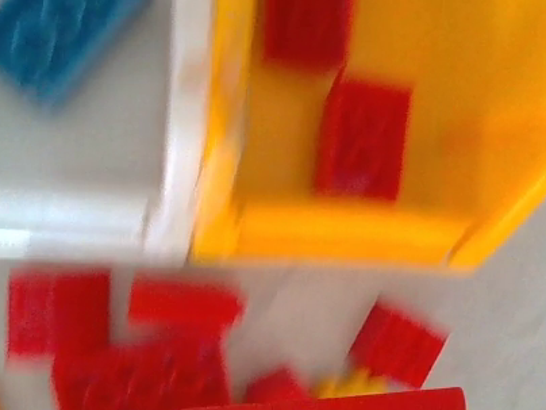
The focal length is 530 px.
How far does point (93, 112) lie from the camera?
0.21m

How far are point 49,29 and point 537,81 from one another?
0.17 metres

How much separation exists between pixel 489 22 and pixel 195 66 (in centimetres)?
13.1

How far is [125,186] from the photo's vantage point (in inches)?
8.56

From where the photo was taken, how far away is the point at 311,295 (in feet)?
0.78

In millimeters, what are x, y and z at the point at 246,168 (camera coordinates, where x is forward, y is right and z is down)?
(225, -11, -15)

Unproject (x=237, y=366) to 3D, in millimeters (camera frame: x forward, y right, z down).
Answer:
(231, -16, 71)

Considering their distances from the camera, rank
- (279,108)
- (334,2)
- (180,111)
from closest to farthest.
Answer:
(180,111)
(334,2)
(279,108)

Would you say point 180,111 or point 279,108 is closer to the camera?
point 180,111

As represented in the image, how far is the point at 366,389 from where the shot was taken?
230mm

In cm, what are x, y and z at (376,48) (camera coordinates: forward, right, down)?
(23.6, 4.6, -6.9)

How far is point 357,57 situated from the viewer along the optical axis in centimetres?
23.4

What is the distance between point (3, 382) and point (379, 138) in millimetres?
179

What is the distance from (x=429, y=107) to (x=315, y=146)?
0.06 meters

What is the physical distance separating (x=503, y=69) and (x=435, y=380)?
0.15 m

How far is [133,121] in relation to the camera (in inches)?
8.54

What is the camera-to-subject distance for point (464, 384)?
9.97 inches

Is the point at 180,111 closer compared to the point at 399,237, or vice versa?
the point at 180,111

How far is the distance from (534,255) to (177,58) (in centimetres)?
20.4

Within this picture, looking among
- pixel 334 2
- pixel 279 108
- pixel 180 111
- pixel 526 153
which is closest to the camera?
pixel 180 111

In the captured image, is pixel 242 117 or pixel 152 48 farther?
pixel 152 48

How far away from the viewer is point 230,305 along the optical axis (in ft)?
0.66

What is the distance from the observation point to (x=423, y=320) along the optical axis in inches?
9.76
